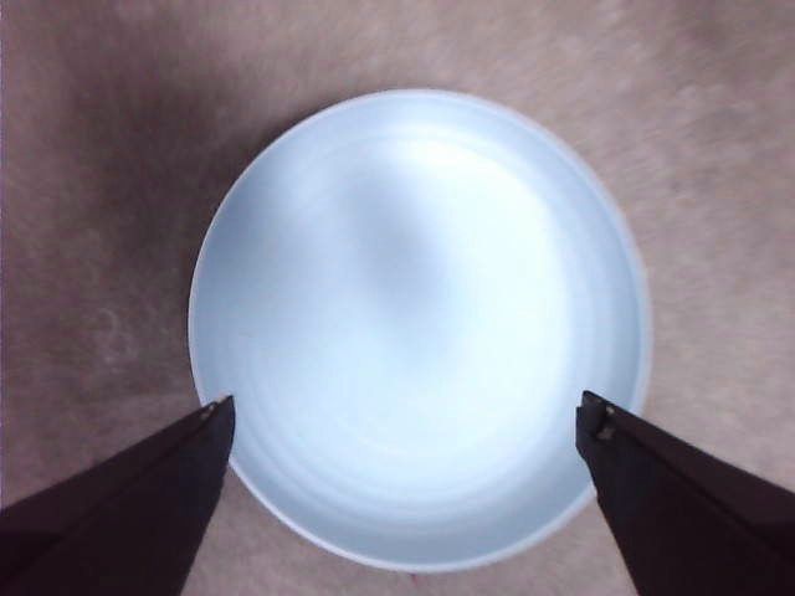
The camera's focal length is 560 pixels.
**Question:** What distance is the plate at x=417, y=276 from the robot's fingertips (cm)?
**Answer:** My estimate: 13.6cm.

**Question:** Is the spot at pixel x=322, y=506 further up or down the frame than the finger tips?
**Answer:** The spot at pixel x=322, y=506 is further down in the frame.

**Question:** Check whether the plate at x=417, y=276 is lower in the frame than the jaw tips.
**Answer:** No.

